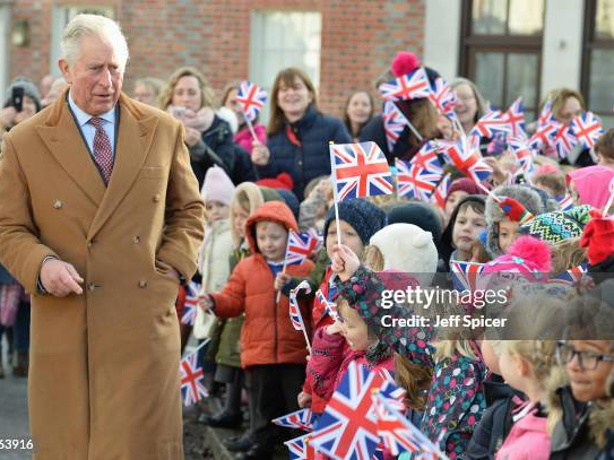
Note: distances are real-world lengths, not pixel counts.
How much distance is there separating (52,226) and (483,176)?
3.29 m

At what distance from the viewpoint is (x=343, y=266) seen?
194 inches

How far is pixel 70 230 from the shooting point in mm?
4815

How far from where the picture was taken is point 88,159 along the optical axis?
15.9 ft

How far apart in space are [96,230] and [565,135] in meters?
5.56

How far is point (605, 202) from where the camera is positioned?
6349mm

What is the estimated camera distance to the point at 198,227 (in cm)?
514

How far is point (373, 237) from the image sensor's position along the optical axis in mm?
5524

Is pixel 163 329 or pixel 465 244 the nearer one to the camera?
pixel 163 329

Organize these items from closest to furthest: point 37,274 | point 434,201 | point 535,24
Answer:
point 37,274 < point 434,201 < point 535,24

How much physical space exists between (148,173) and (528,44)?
1236 cm

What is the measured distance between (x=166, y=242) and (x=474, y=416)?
1.37 metres

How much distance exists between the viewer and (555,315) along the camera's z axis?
3616 mm

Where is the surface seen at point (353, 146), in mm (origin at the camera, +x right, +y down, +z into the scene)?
(194, -350, 5610)

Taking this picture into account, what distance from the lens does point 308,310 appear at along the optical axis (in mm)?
6684

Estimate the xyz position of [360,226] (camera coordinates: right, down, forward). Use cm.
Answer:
(24, -2, 611)

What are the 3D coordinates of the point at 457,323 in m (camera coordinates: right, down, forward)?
(0.50, 0.31, 4.45)

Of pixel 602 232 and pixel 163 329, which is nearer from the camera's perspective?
pixel 602 232

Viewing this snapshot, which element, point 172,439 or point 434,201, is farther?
point 434,201

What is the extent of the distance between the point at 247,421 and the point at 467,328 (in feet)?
12.3

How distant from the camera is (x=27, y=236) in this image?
15.8ft

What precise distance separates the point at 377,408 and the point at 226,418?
4.38 metres

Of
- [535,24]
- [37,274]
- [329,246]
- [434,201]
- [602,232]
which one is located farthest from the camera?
[535,24]
